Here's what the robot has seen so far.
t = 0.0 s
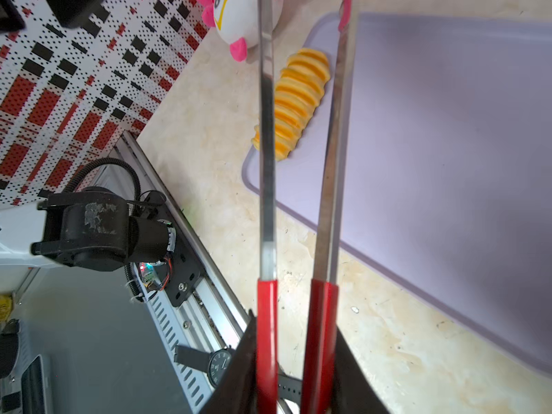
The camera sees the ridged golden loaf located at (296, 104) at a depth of 286 mm.
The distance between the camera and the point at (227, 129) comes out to 395 mm.
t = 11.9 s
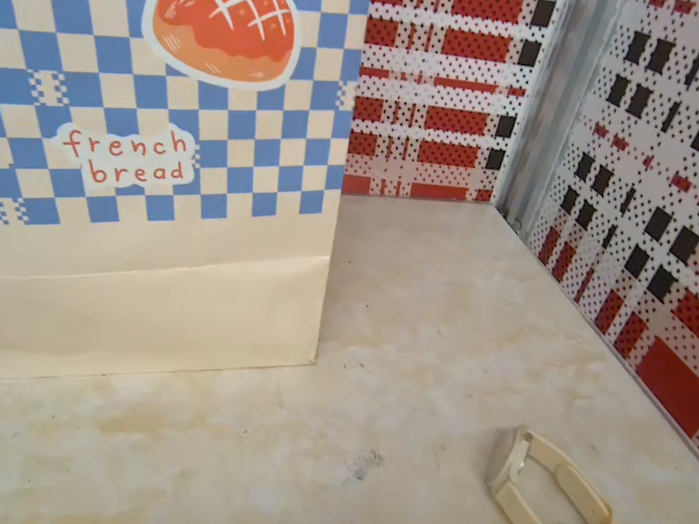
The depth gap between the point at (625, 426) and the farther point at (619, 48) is 175 mm.
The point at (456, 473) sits 253 mm from the camera.
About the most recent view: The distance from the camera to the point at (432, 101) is 521 mm.
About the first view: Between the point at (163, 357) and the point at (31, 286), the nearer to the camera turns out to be the point at (163, 357).
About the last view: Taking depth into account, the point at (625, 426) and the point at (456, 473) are 120 mm apart.
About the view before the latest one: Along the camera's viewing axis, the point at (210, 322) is 334 mm out.
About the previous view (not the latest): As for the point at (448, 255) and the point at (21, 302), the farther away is the point at (21, 302).
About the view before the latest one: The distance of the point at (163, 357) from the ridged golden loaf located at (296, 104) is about 382 mm.
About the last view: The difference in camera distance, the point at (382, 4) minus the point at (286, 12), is 282 mm.
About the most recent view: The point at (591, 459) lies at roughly 275 mm from the camera.
